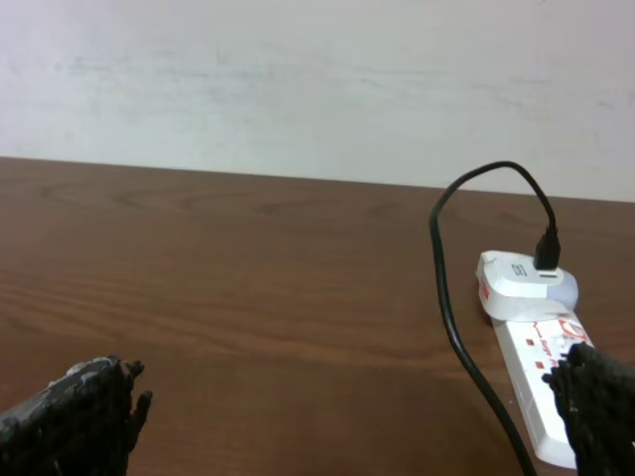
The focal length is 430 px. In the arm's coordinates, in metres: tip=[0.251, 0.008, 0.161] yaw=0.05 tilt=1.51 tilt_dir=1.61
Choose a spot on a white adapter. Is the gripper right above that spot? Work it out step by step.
White adapter: at (528, 296)
Spot straight below the gripper: below the image
Gap right in the image ≈ 0.146 m
Gap up in the image ≈ 0.193 m
Image right, in the arm's axes = (cos(yaw), sin(yaw)) = (cos(0.05), sin(0.05)) = (0.999, 0.050)
Image up, in the arm's axes = (-sin(yaw), cos(yaw)) = (-0.050, 0.999)
Move = gap right · image right + gap up · image up = 0.146 · (0.999, 0.050) + 0.193 · (-0.050, 0.999) = (0.136, 0.200) m
Goal = tip + move = (0.251, 0.008) + (0.136, 0.200) = (0.387, 0.208) m
Distance to move = √(0.136² + 0.200²) = 0.242 m
Lined up (within 0.02 m)? 0.242 ≥ 0.02, so no
